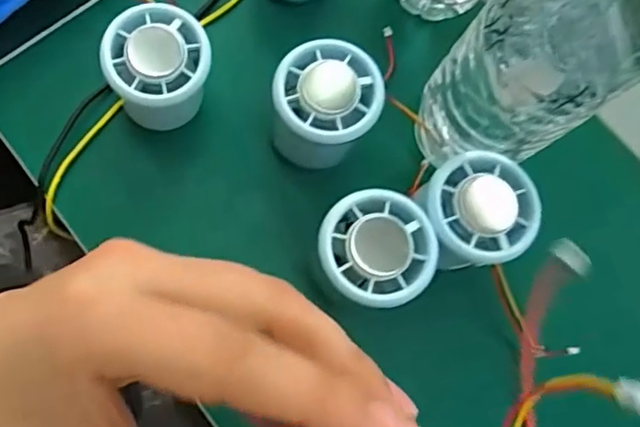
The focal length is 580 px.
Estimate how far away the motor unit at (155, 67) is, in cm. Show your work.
Opposite edges: (157, 3), (157, 132)
True span ≈ 7.2 cm
Apparent span = 132 - 3 = 129 px
Distance from the camera = focal length × true span / apparent span = 580 × 7.2 / 129 = 32.4 cm
